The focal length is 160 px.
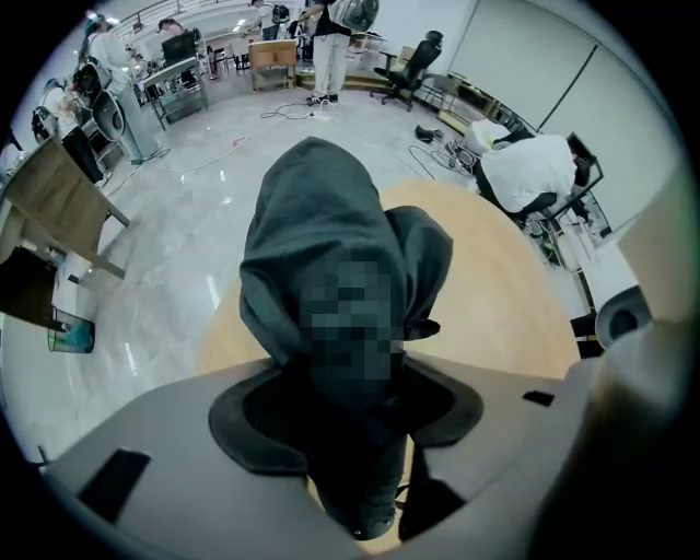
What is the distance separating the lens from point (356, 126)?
1090 mm

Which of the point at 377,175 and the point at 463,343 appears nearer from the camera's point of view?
the point at 463,343

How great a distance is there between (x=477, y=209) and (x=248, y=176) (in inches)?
39.84

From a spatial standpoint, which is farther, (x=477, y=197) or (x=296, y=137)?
(x=296, y=137)

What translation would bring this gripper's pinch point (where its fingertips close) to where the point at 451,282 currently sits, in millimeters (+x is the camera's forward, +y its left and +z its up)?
(30, -89, 47)

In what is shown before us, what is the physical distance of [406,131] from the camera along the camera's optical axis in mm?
1203

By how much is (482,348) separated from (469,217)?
0.160m

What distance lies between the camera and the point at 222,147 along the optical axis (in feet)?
2.706

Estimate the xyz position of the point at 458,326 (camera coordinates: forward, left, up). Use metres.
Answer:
(0.126, -0.098, -0.045)

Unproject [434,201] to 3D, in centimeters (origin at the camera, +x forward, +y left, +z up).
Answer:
(17.8, -10.6, 9.1)

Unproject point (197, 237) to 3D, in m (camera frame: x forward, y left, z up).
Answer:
(0.578, 0.677, 0.173)

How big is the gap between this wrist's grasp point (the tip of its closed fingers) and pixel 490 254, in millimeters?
192

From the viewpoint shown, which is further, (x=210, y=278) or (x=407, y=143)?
(x=407, y=143)

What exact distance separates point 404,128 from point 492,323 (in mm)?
1892

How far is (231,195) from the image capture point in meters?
0.680

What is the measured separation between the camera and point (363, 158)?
910 millimetres

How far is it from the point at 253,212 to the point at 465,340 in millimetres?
830

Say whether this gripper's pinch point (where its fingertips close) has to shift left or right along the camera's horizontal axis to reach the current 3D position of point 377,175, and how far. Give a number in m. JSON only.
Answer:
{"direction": "right", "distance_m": 0.166}

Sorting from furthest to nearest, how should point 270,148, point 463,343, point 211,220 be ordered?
point 270,148 > point 211,220 > point 463,343

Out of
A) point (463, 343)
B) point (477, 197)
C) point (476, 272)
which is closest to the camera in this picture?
point (463, 343)

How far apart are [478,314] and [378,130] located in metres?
1.614

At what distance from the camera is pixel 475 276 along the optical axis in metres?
0.147

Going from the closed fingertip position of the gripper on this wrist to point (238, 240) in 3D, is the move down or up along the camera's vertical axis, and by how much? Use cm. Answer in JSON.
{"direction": "up", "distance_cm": 20.4}

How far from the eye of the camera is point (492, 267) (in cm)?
15.6

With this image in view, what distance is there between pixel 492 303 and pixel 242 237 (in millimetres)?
779

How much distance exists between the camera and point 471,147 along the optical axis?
1.228 m

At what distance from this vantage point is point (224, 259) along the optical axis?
56.7cm
